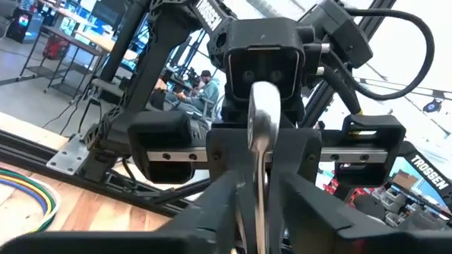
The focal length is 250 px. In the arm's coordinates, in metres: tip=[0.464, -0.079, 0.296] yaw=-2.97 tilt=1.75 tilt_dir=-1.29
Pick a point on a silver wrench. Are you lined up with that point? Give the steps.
Silver wrench: at (263, 109)
Where the gripper would land if lowered straight down: below the picture
Error right in the picture ≈ -0.015 m
Error up in the picture ≈ -0.004 m
Picture right, in the arm's axes = (cos(yaw), sin(yaw)) = (cos(-2.97), sin(-2.97)) = (-0.985, -0.171)
Picture up, in the arm's axes = (-sin(yaw), cos(yaw)) = (0.171, -0.985)
Move = error right * picture right + error up * picture up = -0.015 * (-0.985, -0.171) + (-0.004) * (0.171, -0.985) = (0.014, 0.007) m
New position = tip + move = (0.464, -0.079) + (0.014, 0.007) = (0.478, -0.072) m
Distance to move = sqrt(0.014^2 + 0.007^2) = 0.016 m
Lined up (within 0.02 m)? 0.016 < 0.02, so yes
